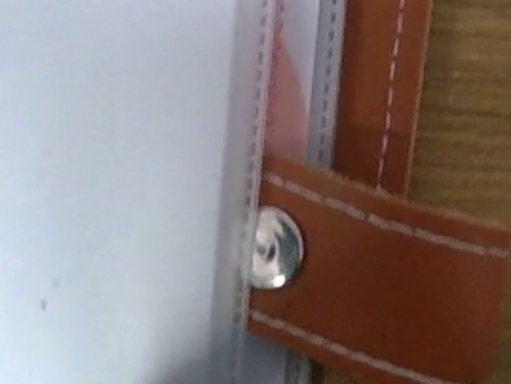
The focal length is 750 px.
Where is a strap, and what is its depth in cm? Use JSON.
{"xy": [392, 301], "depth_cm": 8.6}
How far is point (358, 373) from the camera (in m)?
0.09
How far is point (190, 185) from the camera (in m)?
0.09
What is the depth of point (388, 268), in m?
0.09
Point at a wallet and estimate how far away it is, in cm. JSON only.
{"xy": [92, 101], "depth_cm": 9.2}
